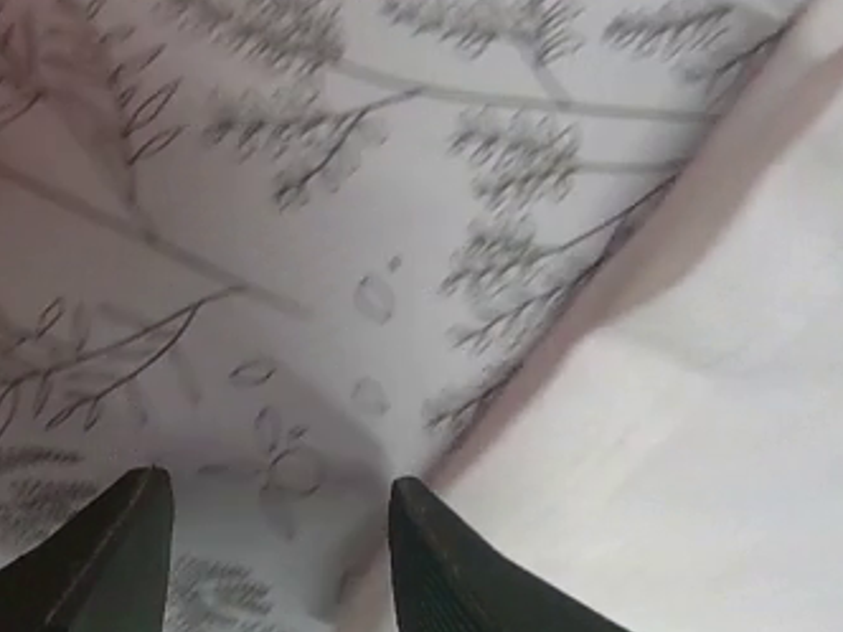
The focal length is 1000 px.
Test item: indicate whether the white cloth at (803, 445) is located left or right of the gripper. That's right.
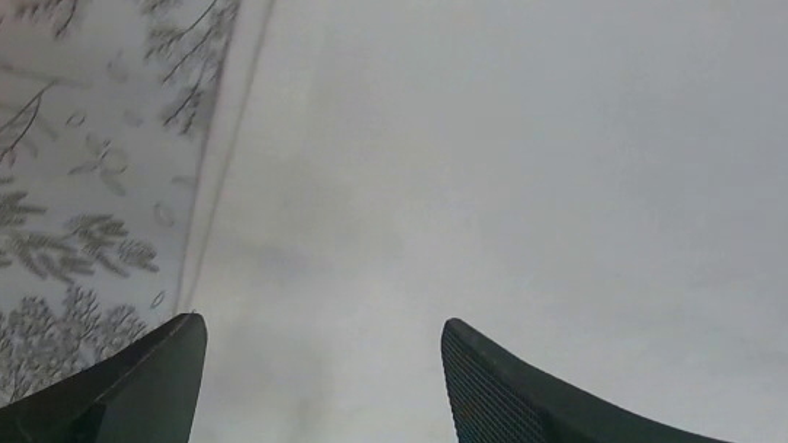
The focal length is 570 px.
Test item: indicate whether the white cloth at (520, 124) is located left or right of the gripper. That's right.
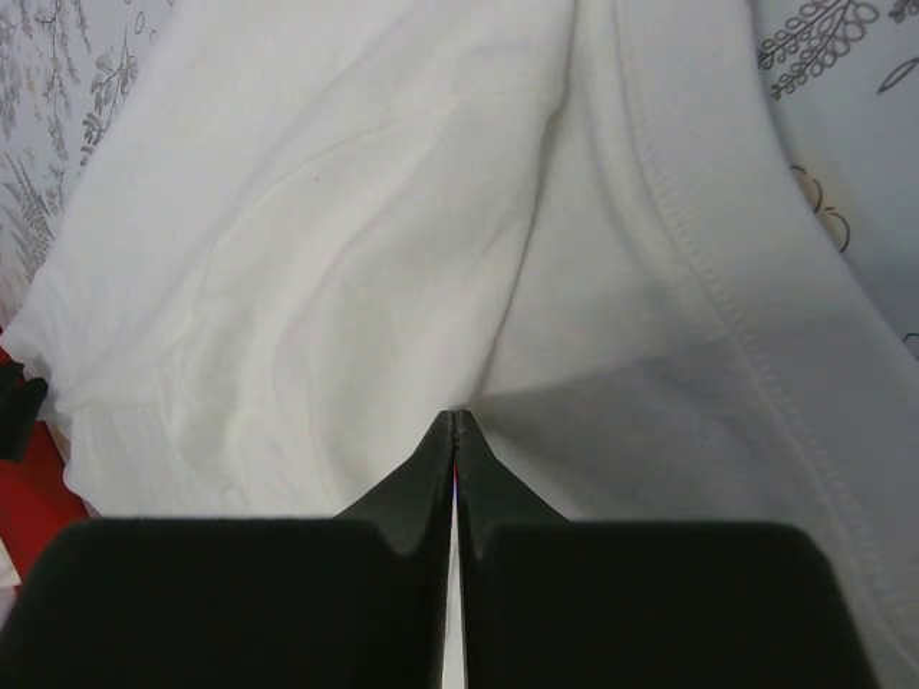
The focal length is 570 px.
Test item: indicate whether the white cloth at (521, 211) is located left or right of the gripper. That's right.
